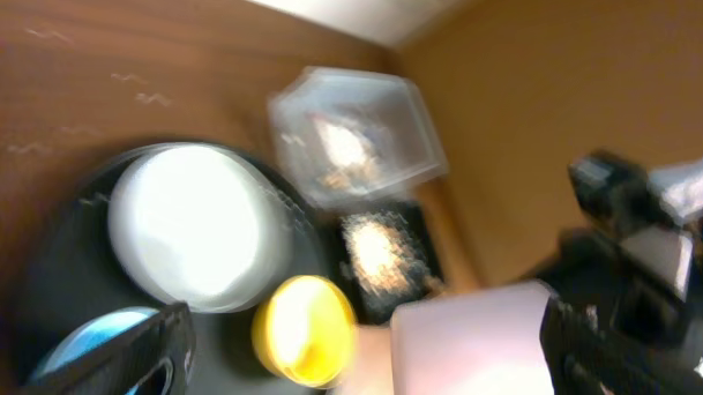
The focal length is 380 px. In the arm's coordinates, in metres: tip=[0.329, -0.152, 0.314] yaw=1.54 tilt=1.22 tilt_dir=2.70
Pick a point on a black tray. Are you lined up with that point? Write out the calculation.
Black tray: pixel (77, 287)
Going straight down, the gripper lands at: (50, 389)
Offset right in the picture ~ -0.011 m (measured parallel to the ground, though from here the point appears right of the landing spot)
Offset up in the picture ~ 0.076 m
Picture right, in the arm's axes = (cos(yaw), sin(yaw)) = (cos(1.54), sin(1.54)) = (0.031, 1.000)
Picture up, in the arm's axes = (-sin(yaw), cos(yaw)) = (-1.000, 0.031)
Move = offset right * picture right + offset up * picture up = -0.011 * (0.031, 1.000) + 0.076 * (-1.000, 0.031) = (-0.076, -0.009) m
New position = tip + move = (0.329, -0.152) + (-0.076, -0.009) = (0.253, -0.161) m
Length of the move = sqrt((-0.076)**2 + (-0.009)**2) = 0.077 m
Lined up (within 0.02 m)? 0.077 >= 0.02, so no
